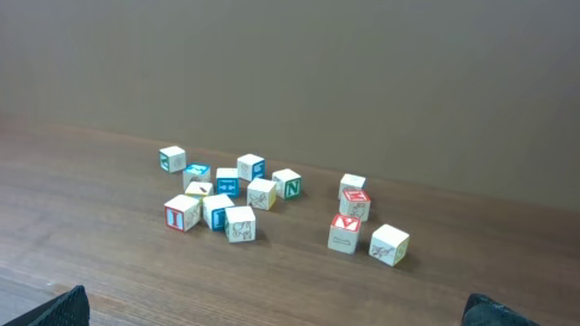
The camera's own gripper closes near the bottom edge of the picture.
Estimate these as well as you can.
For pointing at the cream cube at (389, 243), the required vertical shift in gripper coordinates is down.
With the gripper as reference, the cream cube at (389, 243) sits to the right.
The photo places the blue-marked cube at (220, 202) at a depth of 46.7 centimetres.
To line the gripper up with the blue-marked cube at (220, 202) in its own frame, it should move 6.9 centimetres to the left and 15.7 centimetres down.
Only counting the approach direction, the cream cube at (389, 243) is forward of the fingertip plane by 27.4 centimetres.
